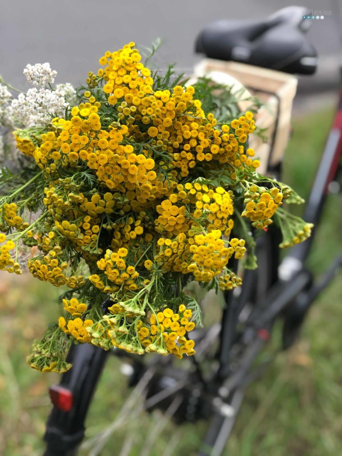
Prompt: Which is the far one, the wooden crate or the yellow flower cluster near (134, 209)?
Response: Looks like the wooden crate.

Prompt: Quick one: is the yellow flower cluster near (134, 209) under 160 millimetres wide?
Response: nope

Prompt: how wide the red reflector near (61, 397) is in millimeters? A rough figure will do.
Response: The red reflector near (61, 397): about 46 millimetres.

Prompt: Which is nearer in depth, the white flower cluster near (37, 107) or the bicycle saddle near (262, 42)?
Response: The white flower cluster is the nearer one.

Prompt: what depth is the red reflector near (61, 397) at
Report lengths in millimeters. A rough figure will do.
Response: The camera is 1144 millimetres from the red reflector near (61, 397).

